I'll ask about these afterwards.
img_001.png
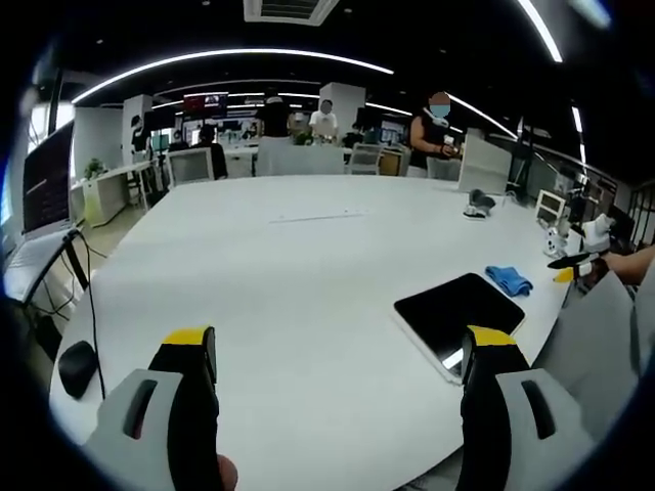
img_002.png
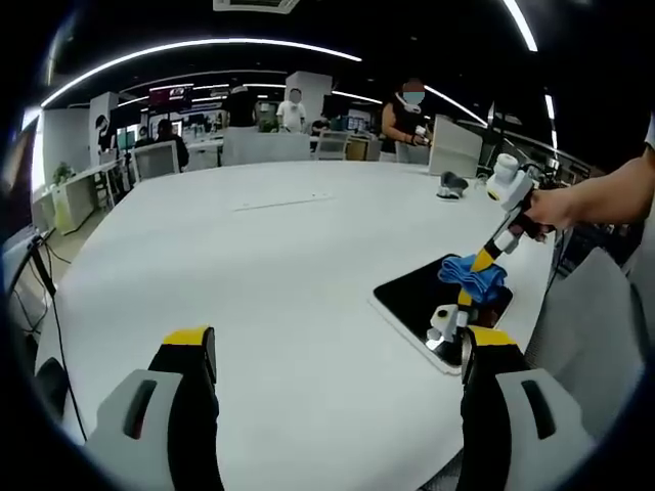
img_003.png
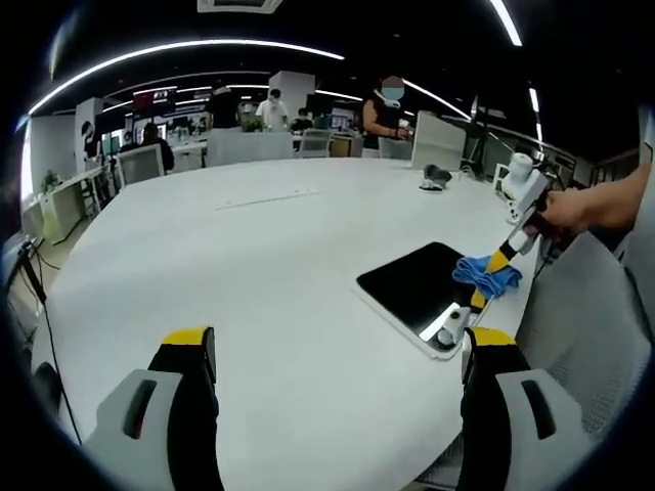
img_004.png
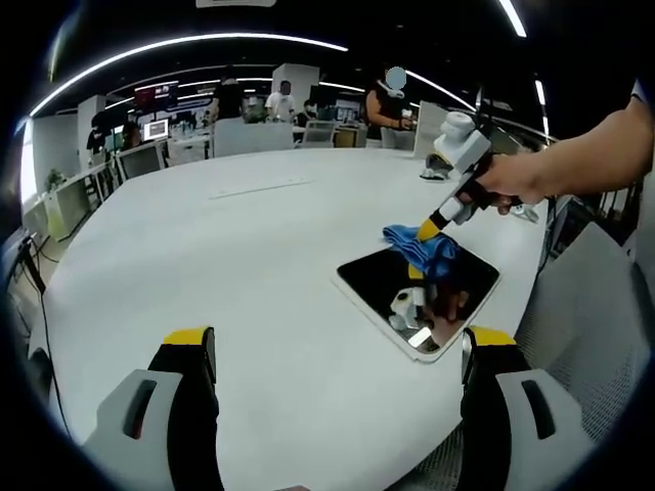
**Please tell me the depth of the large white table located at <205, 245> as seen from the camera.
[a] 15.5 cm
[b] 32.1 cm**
[b] 32.1 cm

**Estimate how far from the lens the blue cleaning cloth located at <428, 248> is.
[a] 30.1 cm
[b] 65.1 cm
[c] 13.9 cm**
[a] 30.1 cm

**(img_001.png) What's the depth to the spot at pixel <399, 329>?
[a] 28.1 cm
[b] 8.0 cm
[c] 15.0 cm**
[a] 28.1 cm

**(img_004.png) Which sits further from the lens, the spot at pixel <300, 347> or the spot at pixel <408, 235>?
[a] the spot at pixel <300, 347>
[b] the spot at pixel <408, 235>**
[b] the spot at pixel <408, 235>

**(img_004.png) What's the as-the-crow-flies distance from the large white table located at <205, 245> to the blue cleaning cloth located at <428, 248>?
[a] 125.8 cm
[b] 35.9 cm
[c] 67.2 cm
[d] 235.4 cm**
[b] 35.9 cm

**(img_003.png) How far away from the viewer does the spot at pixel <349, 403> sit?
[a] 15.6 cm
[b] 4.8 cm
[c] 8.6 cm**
[a] 15.6 cm

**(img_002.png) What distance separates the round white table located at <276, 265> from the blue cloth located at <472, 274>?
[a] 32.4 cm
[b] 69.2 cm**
[a] 32.4 cm

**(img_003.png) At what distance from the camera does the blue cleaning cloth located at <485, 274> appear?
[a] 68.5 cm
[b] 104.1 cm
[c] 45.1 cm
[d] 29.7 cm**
[d] 29.7 cm

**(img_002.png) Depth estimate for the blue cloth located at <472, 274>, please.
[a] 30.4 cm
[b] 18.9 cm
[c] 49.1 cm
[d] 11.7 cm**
[a] 30.4 cm

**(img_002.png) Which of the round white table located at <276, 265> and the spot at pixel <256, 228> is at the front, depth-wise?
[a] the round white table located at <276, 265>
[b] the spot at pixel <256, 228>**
[a] the round white table located at <276, 265>

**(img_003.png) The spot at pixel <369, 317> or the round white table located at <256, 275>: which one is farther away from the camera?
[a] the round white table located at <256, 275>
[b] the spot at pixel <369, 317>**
[a] the round white table located at <256, 275>

